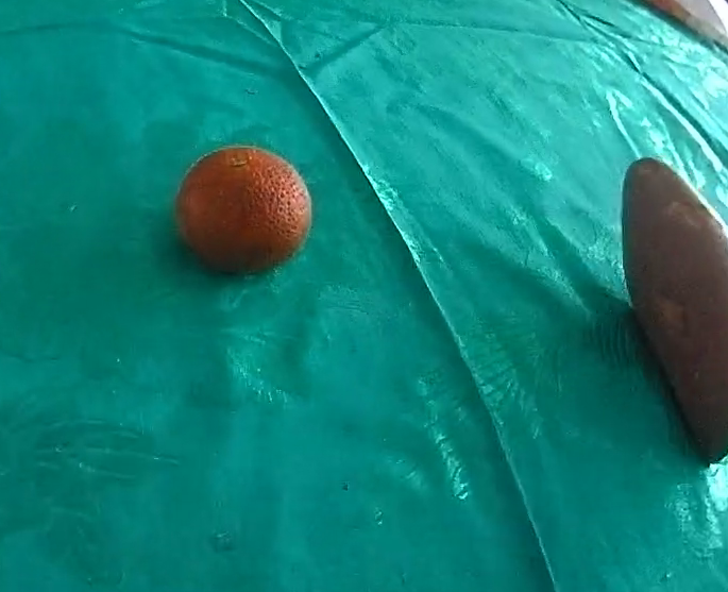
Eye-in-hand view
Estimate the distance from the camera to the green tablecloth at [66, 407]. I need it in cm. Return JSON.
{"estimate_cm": 12.4}
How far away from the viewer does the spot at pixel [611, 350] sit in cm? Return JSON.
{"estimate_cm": 18.6}
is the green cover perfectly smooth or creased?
creased
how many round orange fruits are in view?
just one
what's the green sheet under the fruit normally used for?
It's normally used to cover and protect a surface such as a table.
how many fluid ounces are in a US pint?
There are 16 US fluid ounces in a US pint.
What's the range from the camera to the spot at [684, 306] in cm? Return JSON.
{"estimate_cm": 17.2}
